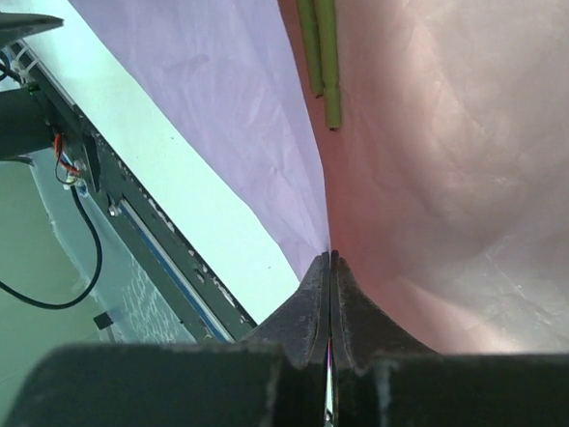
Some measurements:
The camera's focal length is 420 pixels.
Question: How far away from the viewer does the paper located at <501, 177> sit? (Unit: m)
Answer: around 0.103m

